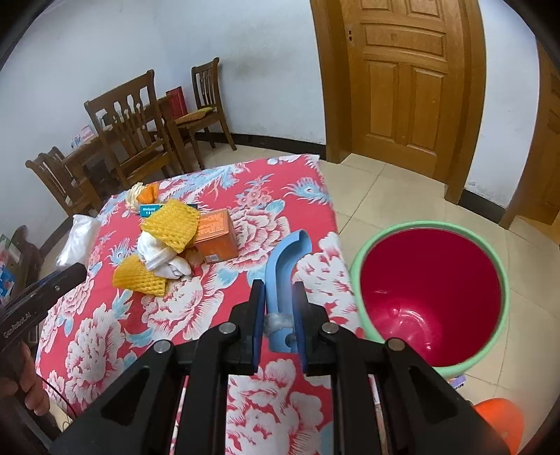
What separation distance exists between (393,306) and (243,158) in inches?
65.72

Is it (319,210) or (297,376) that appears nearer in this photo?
(297,376)

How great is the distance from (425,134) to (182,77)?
7.749 feet

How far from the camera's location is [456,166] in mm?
899

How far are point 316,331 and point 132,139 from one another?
1.289 meters

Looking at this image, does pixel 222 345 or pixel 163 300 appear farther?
pixel 163 300

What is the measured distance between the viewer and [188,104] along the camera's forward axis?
1.933m

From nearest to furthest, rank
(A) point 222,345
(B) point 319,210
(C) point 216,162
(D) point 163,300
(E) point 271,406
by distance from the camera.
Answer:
(A) point 222,345, (E) point 271,406, (D) point 163,300, (B) point 319,210, (C) point 216,162

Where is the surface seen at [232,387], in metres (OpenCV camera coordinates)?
(-0.042, 0.144, 0.157)

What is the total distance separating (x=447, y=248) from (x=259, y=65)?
5.423 ft

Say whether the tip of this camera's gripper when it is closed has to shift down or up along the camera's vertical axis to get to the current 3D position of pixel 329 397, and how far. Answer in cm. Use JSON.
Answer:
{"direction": "down", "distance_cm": 10.6}

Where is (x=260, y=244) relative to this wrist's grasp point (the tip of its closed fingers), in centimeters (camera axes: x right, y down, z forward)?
(-2.4, -2.0, 15.0)

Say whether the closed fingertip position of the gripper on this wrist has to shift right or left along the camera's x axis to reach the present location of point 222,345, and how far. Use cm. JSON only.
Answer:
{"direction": "left", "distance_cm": 2.2}

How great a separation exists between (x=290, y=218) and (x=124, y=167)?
114.4 centimetres

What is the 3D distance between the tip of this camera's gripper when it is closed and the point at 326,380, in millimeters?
106

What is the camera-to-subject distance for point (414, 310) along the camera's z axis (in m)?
0.393

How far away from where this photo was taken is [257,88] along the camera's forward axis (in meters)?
1.422

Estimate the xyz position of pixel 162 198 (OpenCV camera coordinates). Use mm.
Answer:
(-252, -72, 415)

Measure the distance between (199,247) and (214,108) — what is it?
6.199 feet

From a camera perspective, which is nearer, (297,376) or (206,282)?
(297,376)

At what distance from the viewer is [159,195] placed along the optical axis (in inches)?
16.82

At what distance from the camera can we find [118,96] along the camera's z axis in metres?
0.681

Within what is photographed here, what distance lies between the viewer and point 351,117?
1340mm

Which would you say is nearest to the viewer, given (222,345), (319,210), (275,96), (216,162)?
(222,345)

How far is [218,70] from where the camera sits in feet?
4.807

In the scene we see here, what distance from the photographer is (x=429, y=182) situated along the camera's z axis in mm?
1182

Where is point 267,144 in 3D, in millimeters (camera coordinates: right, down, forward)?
(-91, -767, 1774)
